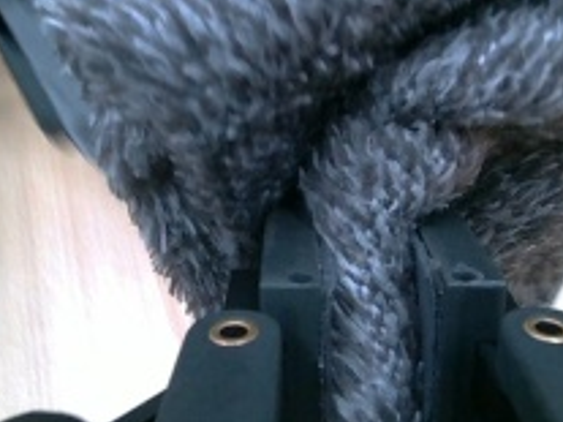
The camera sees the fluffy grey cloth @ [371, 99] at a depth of 8.4 centimeters.
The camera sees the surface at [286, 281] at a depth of 7.6 centimeters.
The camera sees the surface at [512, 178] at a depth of 9.4 centimeters.
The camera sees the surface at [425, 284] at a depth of 7.9 centimeters.
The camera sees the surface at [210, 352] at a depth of 6.7 centimeters.
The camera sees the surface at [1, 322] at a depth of 20.7 centimeters.
